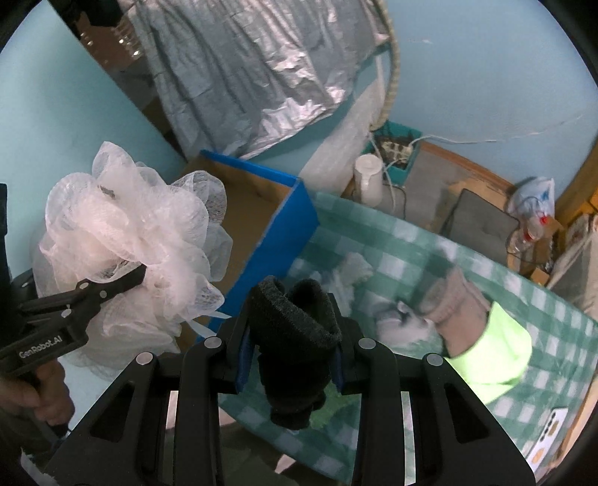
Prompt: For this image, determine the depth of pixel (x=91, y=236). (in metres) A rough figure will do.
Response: Looks like 0.10 metres.

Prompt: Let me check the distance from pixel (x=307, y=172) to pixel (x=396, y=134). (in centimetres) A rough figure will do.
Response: That's roughly 74 centimetres.

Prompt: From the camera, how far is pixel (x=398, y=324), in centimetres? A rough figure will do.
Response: The depth is 23 centimetres.

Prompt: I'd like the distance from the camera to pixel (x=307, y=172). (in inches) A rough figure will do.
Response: Around 33 inches.

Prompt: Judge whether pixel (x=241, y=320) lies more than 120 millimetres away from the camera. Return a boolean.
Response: False

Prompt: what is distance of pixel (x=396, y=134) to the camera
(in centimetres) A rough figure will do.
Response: Roughly 114 centimetres.

